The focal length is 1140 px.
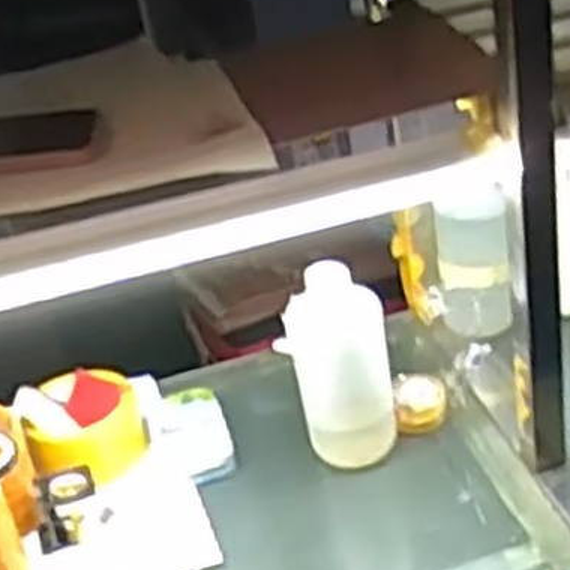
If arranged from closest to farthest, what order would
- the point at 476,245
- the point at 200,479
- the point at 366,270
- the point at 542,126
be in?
the point at 542,126, the point at 200,479, the point at 476,245, the point at 366,270

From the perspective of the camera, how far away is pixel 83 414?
998mm

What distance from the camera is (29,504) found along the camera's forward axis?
93.4 centimetres

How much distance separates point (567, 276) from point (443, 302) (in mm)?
132

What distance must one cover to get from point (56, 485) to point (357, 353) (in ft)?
0.856

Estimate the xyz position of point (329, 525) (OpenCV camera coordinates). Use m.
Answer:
(0.036, 0.201, 0.943)

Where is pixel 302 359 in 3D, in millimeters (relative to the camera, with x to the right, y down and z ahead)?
(14, 61, 936)

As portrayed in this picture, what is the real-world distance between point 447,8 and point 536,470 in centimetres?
39.0

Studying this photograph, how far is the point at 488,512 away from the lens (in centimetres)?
89.2

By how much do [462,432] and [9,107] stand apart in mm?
452

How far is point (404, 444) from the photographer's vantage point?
3.250ft

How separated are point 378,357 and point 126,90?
0.927ft

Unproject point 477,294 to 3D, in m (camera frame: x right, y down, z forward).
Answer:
(0.180, 0.009, 1.058)

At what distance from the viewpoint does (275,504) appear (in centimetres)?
95.3

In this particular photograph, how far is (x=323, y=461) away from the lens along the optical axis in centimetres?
95.3

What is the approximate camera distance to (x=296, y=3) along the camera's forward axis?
1.977 m

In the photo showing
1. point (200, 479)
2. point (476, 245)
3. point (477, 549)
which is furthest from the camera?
point (476, 245)

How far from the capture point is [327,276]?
2.992 feet

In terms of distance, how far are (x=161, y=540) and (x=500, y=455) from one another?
28.9 centimetres

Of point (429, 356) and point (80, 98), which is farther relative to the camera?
point (429, 356)

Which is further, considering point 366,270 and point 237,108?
point 366,270

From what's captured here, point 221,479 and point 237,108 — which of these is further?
point 221,479

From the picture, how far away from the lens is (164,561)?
2.980 ft
